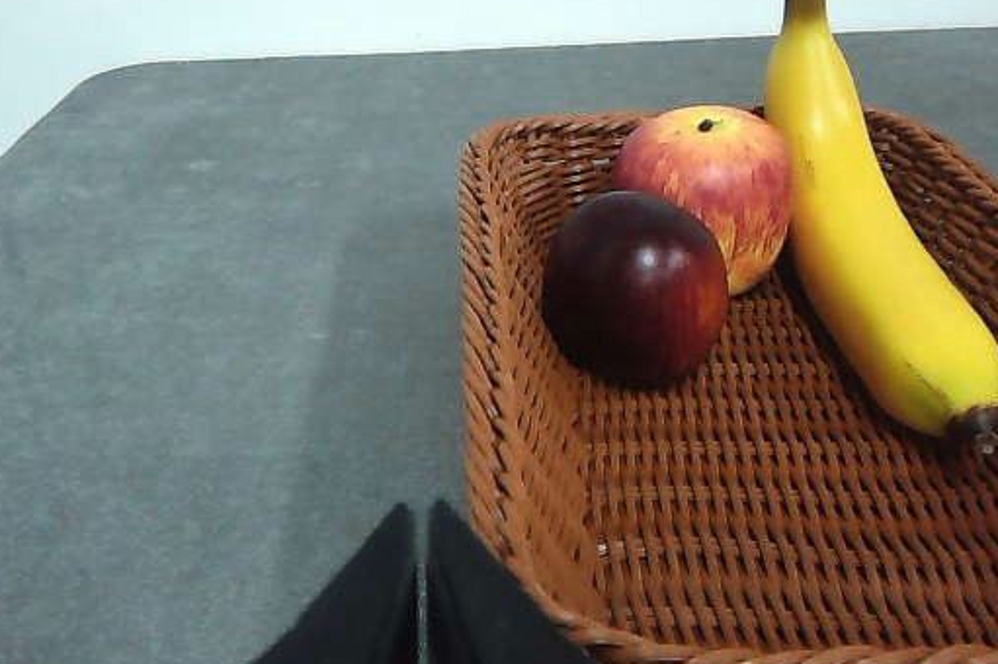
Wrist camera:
(1) Relative to the dark red-purple round fruit at (x=635, y=293), how far left/right, up/down and forward/back is the banana at (x=913, y=338), using the camera's directions?
A. left 84 millimetres, then down 14 millimetres, then back 11 millimetres
B. right 84 millimetres, then down 14 millimetres, then back 11 millimetres
Solution: B
(2) Quick one: in the image, is the wicker basket at (x=795, y=569) right of the dark red-purple round fruit at (x=635, y=293) or left of it?
A. left
B. right
Solution: B
(3) As seen in the frame, should the red-yellow apple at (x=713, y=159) be carried up or down to reach the wicker basket at (x=795, y=569)?
A. down
B. up
Solution: A
